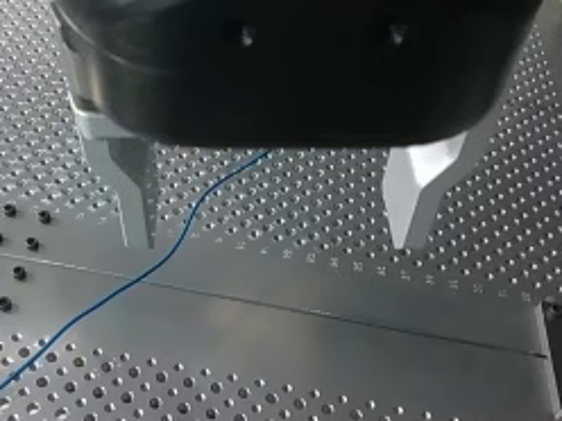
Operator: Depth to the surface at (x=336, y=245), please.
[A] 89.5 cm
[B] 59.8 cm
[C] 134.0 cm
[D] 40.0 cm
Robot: B
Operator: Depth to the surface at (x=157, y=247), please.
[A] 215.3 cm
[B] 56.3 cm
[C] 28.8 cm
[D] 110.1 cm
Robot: B
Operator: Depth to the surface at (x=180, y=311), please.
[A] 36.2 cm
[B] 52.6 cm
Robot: B
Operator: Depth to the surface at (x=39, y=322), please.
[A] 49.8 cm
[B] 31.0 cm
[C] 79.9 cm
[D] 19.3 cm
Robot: A
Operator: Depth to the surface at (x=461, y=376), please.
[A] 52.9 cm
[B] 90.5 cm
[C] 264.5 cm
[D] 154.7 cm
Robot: A
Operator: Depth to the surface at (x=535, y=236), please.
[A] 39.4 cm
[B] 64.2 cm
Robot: B
